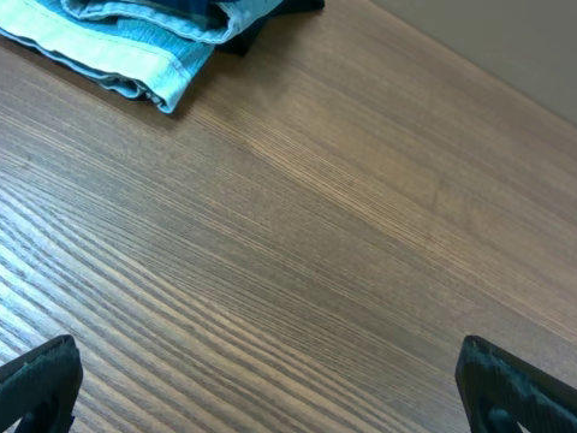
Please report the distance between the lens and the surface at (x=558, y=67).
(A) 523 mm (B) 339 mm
(A)
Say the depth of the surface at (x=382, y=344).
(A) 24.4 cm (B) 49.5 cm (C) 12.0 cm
(A)
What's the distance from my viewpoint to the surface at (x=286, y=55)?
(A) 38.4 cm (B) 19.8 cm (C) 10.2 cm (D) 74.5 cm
(A)
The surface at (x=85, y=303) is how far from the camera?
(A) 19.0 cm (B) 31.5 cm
(A)
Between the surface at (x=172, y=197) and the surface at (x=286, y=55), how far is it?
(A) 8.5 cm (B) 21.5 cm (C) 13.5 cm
(B)
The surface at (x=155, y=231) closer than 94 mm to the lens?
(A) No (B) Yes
(A)
